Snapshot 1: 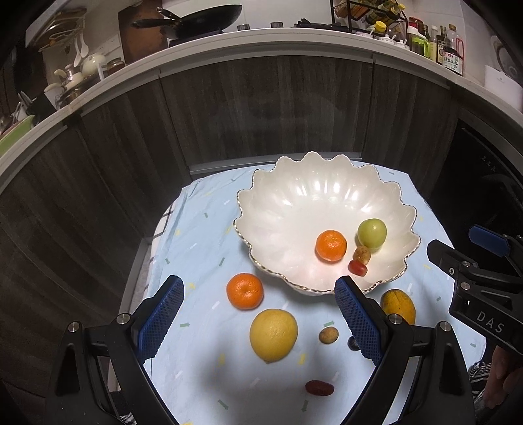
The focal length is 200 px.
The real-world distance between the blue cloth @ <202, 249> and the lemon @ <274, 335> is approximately 19.1 cm.
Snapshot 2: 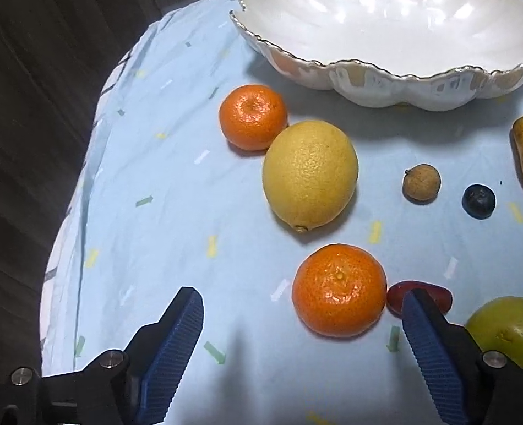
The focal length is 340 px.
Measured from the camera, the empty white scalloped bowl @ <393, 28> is 28.5 cm away.
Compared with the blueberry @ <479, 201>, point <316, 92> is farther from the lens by 8.7 cm.
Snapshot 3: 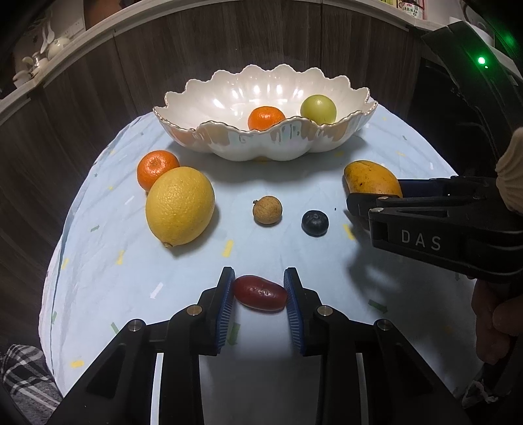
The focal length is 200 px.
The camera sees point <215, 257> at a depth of 14.6 cm.
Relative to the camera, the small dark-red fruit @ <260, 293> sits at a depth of 10.9 cm.
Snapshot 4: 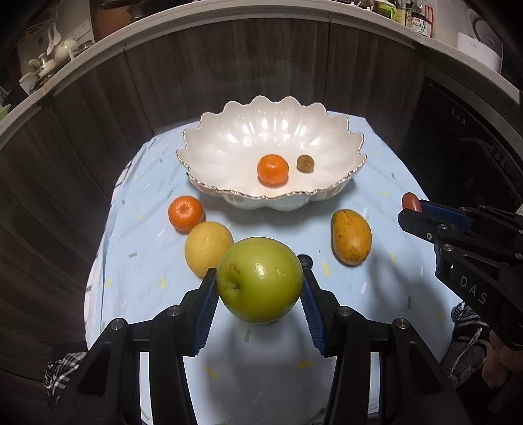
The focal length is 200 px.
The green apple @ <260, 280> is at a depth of 8.9 cm.
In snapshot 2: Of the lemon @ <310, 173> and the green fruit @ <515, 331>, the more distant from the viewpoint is the lemon.
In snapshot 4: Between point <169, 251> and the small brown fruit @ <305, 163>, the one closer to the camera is point <169, 251>.
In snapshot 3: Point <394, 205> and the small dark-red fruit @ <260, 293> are 8.8 cm apart.
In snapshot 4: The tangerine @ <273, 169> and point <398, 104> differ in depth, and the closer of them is the tangerine @ <273, 169>.
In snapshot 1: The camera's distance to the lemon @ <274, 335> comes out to 18.4 cm.
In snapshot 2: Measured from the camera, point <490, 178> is 18.7 cm away.
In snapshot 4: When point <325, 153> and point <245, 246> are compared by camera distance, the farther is point <325, 153>.
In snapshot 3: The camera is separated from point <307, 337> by 6.5 cm.
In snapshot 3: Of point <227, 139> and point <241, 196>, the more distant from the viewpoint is point <241, 196>.
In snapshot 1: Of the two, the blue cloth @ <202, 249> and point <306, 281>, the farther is the blue cloth @ <202, 249>.
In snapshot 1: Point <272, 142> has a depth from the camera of 57.2 cm.
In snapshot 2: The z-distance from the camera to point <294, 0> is 30.4 cm.
